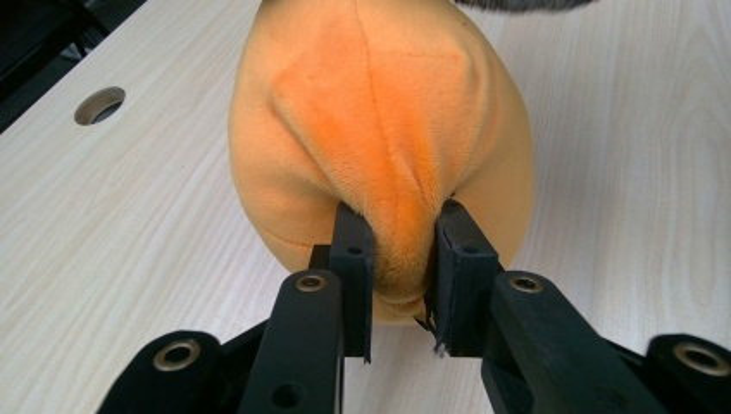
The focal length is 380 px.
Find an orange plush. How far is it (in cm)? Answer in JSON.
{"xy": [380, 119], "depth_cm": 8.3}
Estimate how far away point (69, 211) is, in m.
0.275
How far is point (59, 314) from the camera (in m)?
0.229
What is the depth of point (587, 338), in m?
0.057
